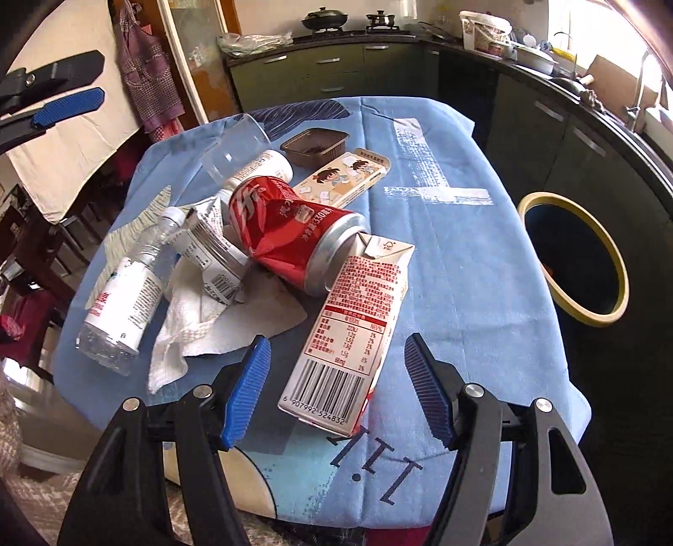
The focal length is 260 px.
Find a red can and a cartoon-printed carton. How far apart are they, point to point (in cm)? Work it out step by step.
Red can: pixel (298, 237), depth ≈ 15.7 cm
Cartoon-printed carton: pixel (337, 182), depth ≈ 25.2 cm
Offset across the image ≈ 7.6 cm
Depth offset = 25.2 - 15.7 = 9.5 cm
Total distance = √(offset across the image² + depth offset²) = √(7.6² + 9.5²) = 12.2 cm
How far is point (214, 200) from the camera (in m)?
0.186
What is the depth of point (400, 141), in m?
0.315
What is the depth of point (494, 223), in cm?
21.9
